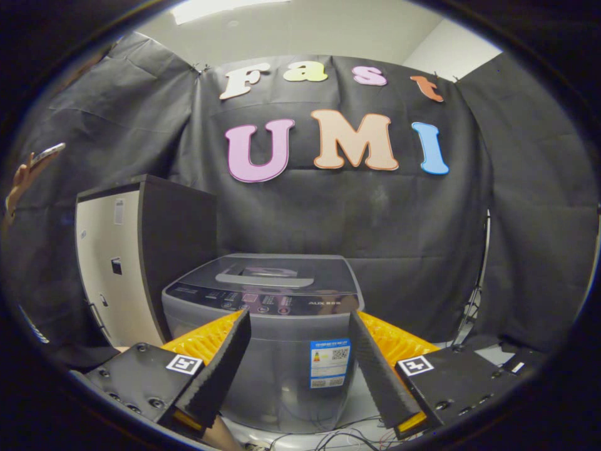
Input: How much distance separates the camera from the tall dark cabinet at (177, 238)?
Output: Maybe 41cm.
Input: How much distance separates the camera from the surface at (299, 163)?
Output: Maybe 73cm.
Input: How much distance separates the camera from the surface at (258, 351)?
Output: Maybe 28cm.
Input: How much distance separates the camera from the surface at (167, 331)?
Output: Maybe 32cm.
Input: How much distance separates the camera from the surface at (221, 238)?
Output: Maybe 83cm.
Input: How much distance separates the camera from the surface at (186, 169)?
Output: Maybe 80cm.
